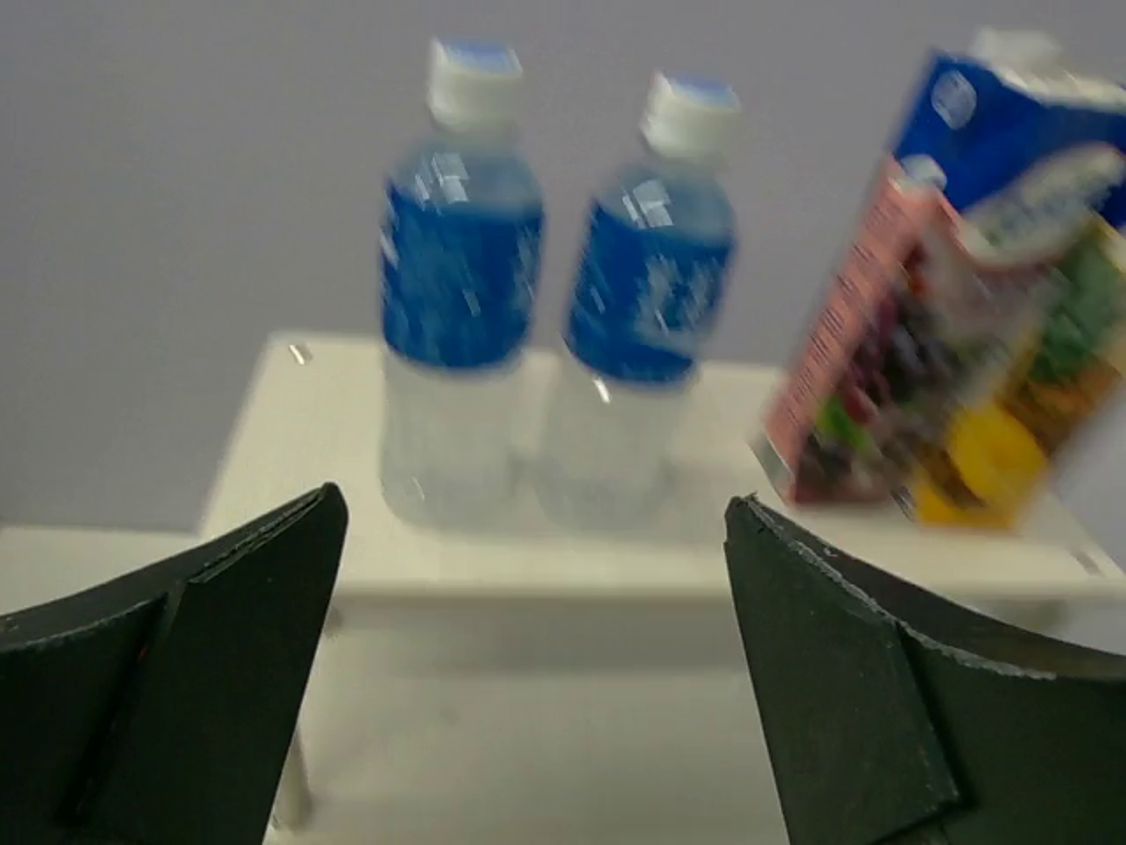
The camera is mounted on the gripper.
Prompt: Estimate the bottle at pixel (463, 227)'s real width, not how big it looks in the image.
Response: 61 mm.

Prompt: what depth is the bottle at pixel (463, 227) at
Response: 245 mm.

